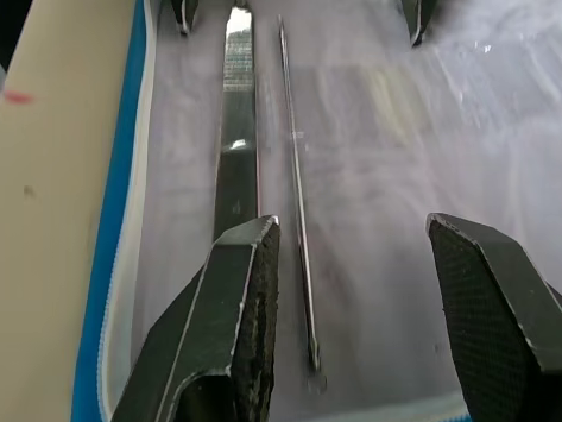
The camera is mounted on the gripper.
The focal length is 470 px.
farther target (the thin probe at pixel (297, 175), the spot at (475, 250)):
thin probe at pixel (297, 175)
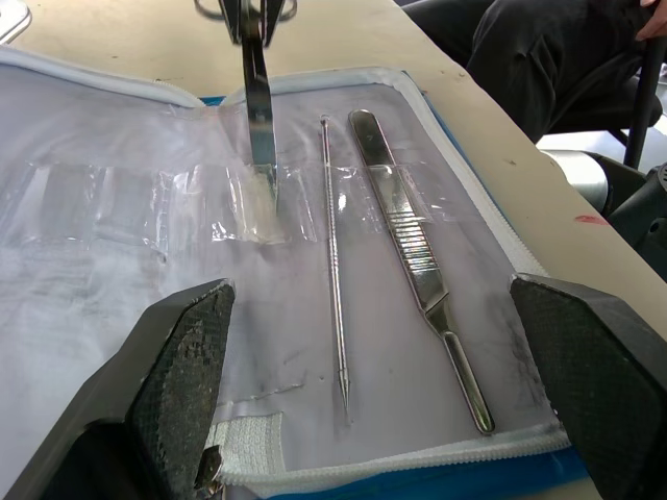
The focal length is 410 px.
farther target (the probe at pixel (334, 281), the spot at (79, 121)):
spot at (79, 121)
